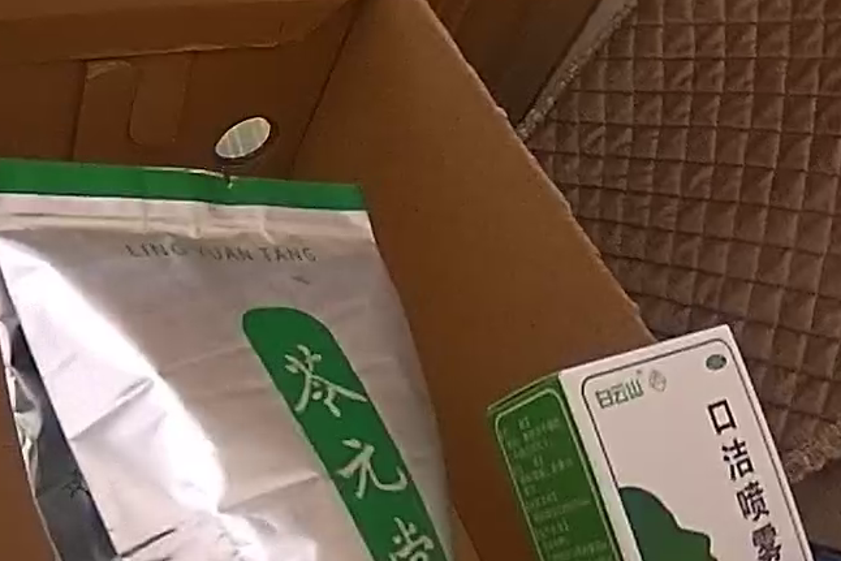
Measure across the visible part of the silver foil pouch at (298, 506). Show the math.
True size ≈ 5.6 cm
Edge pixels: (58, 555), (445, 477)
Apparent size = √((445 − 58)² + (555 − 477)²) = 395 px
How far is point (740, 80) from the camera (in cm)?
67.0
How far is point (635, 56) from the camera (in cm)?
75.0
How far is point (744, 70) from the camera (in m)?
0.664
